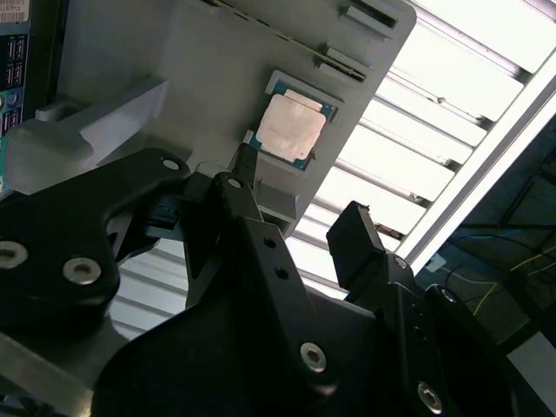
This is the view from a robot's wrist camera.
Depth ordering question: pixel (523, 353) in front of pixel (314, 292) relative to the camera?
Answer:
no
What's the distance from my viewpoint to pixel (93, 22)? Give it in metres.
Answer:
0.235 meters.
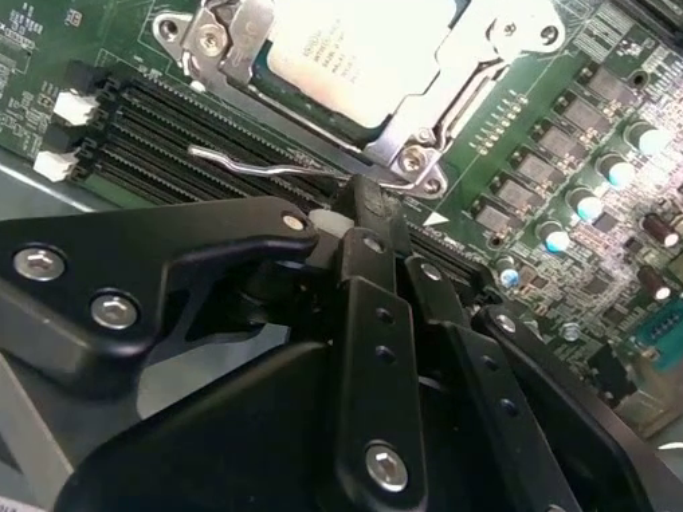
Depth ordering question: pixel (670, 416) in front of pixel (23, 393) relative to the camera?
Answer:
no
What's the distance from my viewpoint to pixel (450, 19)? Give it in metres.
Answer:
0.144 meters.
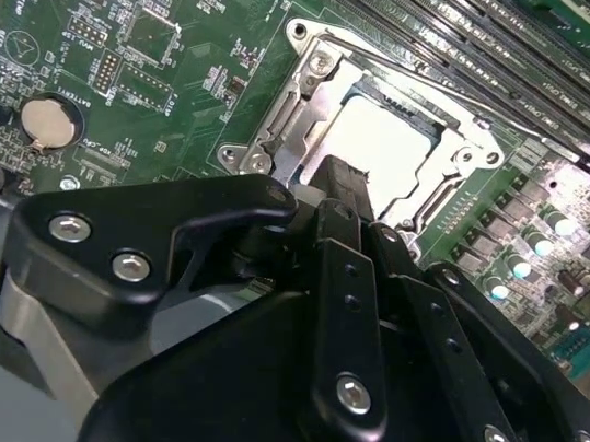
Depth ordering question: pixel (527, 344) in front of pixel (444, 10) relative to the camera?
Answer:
yes
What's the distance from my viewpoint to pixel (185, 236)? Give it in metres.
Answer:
0.087 meters.
